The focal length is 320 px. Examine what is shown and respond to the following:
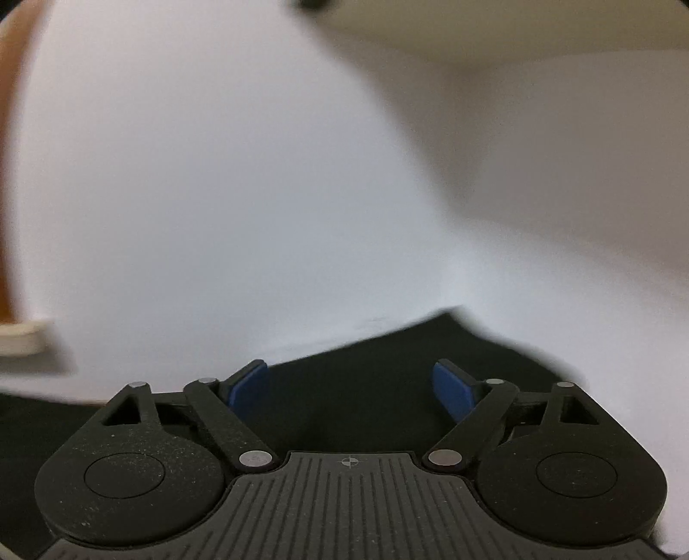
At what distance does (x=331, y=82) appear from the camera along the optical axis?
290 millimetres

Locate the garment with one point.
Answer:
(366, 387)

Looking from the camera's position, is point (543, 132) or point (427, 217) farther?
point (427, 217)

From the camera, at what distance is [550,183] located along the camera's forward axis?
10.80 inches

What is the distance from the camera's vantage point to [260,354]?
13.30 inches

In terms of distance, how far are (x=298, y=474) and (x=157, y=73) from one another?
345 millimetres

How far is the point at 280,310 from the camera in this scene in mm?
337

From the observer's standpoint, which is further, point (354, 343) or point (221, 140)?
point (354, 343)

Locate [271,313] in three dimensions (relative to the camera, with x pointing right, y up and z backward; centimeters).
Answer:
(-8.8, -2.3, -33.4)

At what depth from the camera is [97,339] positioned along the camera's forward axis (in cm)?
25.0

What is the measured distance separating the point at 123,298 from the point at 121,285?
1.3 cm

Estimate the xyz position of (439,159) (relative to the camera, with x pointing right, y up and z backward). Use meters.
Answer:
(0.106, 0.165, -0.367)

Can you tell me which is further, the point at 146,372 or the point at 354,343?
the point at 354,343

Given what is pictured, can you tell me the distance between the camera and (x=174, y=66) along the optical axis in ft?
0.715

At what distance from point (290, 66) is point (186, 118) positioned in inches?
4.66

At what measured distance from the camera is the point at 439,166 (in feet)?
1.212

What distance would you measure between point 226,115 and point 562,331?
41.2 centimetres

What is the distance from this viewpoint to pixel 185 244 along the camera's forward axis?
0.912 feet
